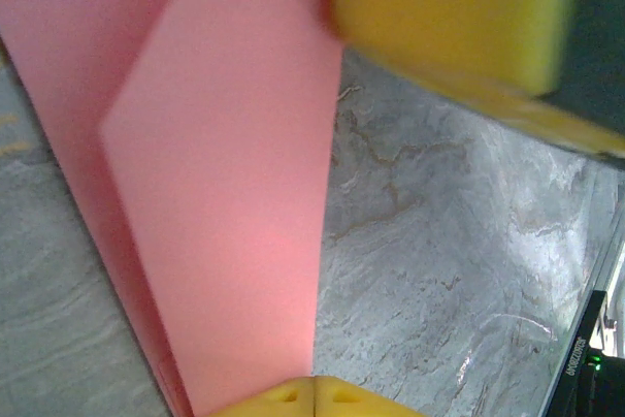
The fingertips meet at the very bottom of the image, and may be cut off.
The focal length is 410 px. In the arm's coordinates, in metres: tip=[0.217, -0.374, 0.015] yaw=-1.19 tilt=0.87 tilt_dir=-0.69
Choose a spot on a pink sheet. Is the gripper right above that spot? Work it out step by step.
Pink sheet: at (216, 129)
Where the gripper would land: (295, 394)
Error right in the image ≈ -0.023 m
Error up in the image ≈ 0.059 m
Image right, in the arm's axes = (cos(yaw), sin(yaw)) = (cos(-1.19), sin(-1.19)) = (0.372, -0.928)
Image up, in the arm's axes = (-sin(yaw), cos(yaw)) = (0.928, 0.372)
Move = error right * image right + error up * image up = -0.023 * (0.372, -0.928) + 0.059 * (0.928, 0.372) = (0.046, 0.043) m
Target = tip + move = (0.217, -0.374) + (0.046, 0.043) = (0.263, -0.331) m
Distance to move = sqrt(0.046^2 + 0.043^2) = 0.063 m
Lined up (within 0.02 m)? 0.063 >= 0.02, so no
